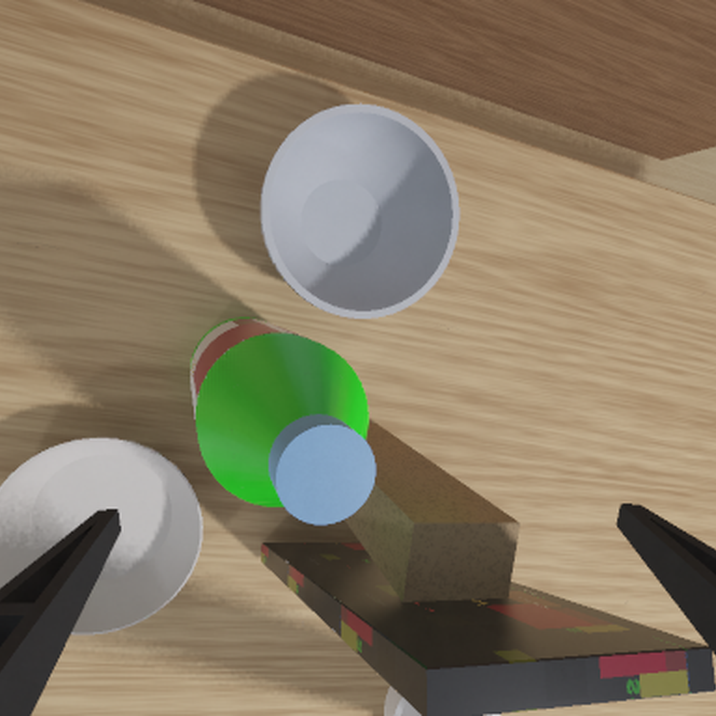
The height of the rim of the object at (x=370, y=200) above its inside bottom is 4.5 centimeters.
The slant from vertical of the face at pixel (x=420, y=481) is 0 deg.
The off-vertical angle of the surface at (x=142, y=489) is 90 deg.
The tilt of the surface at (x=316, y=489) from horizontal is 0 deg.
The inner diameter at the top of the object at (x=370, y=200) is 11.0 centimeters.
